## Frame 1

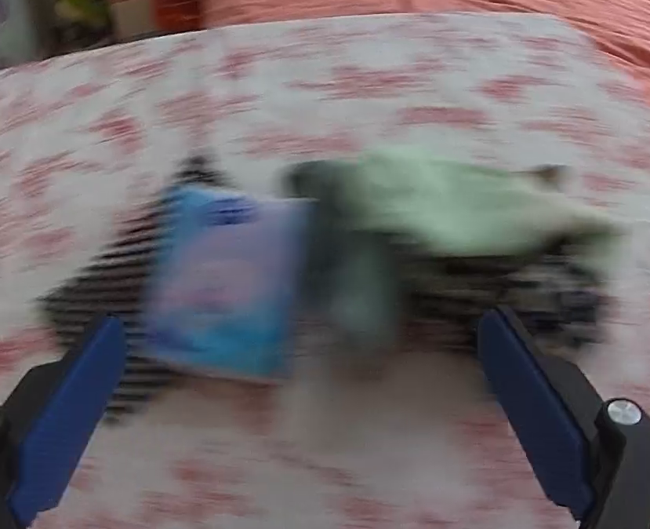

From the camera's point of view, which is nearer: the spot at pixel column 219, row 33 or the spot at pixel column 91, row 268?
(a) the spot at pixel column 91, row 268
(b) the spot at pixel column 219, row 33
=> a
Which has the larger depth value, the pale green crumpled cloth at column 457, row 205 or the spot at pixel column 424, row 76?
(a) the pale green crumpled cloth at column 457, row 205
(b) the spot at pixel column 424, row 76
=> b
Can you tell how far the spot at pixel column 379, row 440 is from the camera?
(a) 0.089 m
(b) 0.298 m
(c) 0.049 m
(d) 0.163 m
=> d
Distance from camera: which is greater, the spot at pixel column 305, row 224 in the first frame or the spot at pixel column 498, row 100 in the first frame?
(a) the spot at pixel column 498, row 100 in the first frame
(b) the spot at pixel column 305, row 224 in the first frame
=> a
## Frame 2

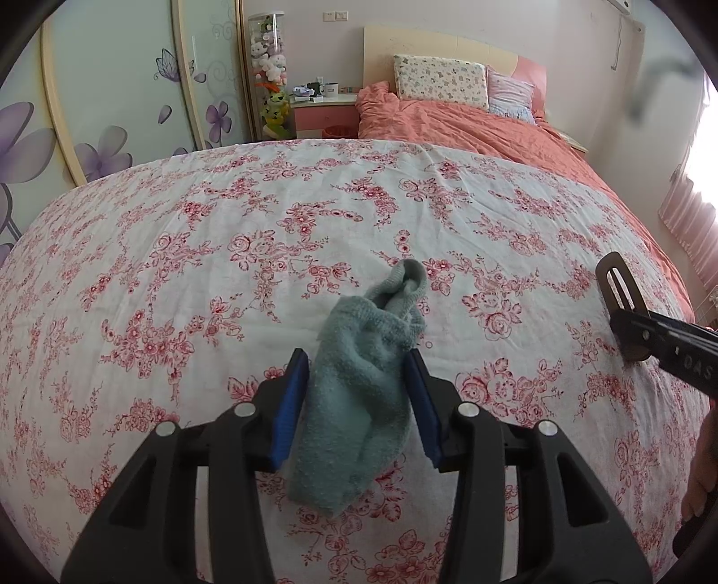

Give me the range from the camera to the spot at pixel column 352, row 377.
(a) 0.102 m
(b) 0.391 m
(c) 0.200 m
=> a
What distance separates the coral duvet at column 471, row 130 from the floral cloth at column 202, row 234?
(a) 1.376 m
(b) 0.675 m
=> a
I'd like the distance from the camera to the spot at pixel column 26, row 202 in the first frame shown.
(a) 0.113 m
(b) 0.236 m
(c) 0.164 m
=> b
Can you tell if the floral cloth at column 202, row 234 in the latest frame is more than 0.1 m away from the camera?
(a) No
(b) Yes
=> b
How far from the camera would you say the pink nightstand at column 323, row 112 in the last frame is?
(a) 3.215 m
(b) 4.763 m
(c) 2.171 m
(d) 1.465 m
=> d
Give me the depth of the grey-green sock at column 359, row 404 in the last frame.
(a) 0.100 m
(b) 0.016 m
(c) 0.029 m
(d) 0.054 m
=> a
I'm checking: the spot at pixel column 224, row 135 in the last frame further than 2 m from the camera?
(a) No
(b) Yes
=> a
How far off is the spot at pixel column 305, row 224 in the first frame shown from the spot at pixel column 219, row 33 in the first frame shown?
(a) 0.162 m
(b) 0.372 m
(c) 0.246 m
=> c
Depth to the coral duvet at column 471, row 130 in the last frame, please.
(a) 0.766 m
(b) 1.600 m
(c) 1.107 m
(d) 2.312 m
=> c
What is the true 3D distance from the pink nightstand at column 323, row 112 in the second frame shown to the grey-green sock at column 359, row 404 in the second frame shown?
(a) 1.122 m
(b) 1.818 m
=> b
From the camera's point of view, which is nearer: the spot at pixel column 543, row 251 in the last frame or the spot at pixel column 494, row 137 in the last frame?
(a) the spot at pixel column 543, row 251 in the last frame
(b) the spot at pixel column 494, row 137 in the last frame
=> a
